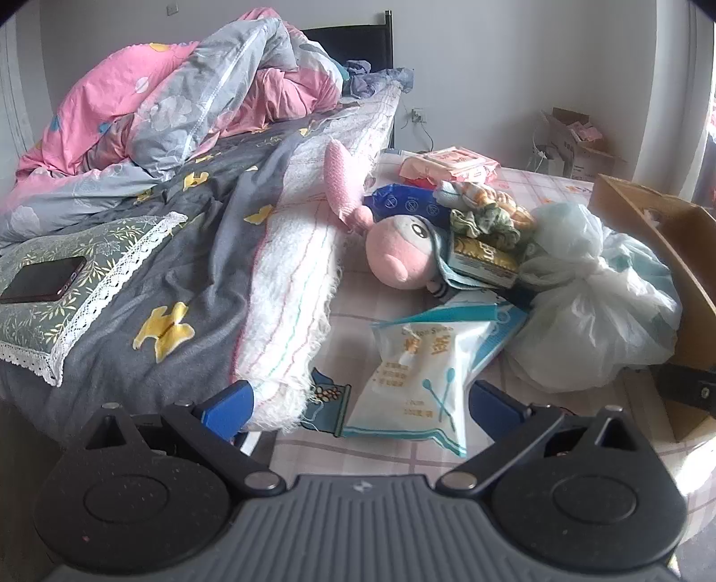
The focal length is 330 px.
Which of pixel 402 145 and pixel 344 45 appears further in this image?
pixel 402 145

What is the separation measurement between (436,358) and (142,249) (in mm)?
398

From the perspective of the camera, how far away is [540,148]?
1.652 m

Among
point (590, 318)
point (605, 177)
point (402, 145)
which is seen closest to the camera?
point (590, 318)

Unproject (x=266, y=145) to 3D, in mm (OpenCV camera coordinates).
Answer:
(-244, -403, 743)

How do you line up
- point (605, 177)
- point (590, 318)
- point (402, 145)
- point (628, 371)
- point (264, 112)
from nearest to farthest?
point (590, 318) < point (628, 371) < point (605, 177) < point (264, 112) < point (402, 145)

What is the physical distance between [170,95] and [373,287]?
755mm

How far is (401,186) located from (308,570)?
41.7cm

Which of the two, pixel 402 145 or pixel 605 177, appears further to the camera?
pixel 402 145

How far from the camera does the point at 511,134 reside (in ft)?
5.719

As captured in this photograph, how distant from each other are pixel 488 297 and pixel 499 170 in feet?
1.624

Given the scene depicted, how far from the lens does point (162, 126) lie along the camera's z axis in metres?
0.621

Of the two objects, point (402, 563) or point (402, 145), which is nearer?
point (402, 563)

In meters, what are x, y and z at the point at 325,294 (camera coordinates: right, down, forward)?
(-0.036, -0.011, 0.315)

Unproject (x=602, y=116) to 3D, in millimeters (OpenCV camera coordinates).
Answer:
(1448, -1151, 1388)

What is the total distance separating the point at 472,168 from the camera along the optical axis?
0.552 metres

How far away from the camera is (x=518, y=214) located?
13.62 inches

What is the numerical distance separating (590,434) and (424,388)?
170mm

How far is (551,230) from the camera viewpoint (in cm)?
31.6

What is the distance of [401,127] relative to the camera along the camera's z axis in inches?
73.18

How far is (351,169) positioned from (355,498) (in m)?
0.384

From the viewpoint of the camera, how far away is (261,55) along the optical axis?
0.704 m

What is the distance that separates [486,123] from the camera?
5.691ft
